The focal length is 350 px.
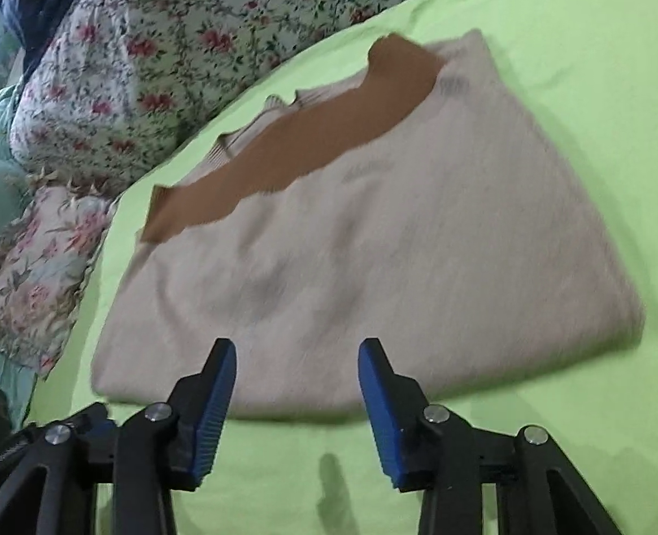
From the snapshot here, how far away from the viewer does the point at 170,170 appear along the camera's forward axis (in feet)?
1.67

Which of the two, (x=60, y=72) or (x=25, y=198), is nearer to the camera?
(x=60, y=72)

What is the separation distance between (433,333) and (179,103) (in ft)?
1.68

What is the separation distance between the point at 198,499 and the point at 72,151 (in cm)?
68.8

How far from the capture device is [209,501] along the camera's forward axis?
0.591 feet

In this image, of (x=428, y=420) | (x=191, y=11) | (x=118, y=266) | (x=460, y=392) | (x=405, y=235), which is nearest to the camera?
(x=428, y=420)

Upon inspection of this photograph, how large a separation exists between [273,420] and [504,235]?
0.17m

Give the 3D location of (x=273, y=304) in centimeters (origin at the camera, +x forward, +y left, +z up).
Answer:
(23.0, 3.7, -2.5)

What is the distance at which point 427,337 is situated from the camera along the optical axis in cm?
15.4

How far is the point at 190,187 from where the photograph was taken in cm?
39.6

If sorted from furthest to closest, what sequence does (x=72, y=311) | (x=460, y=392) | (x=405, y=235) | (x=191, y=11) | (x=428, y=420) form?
(x=72, y=311)
(x=191, y=11)
(x=405, y=235)
(x=460, y=392)
(x=428, y=420)

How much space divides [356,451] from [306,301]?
95 millimetres

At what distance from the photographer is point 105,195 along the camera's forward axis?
0.62m

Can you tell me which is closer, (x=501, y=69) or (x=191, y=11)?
(x=501, y=69)

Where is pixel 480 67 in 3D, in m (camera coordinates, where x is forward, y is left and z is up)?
(0.202, -0.111, 0.140)

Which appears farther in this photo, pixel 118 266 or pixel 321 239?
pixel 118 266

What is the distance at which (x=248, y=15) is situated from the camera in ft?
1.20

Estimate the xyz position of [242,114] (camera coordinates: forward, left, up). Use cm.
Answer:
(43.5, 11.6, 21.1)

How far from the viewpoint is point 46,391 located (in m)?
0.48

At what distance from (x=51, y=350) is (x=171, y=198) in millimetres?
460

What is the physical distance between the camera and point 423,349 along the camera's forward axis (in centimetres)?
15.3

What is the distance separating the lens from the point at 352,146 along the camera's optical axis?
0.856 feet

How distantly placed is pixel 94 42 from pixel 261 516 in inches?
24.41
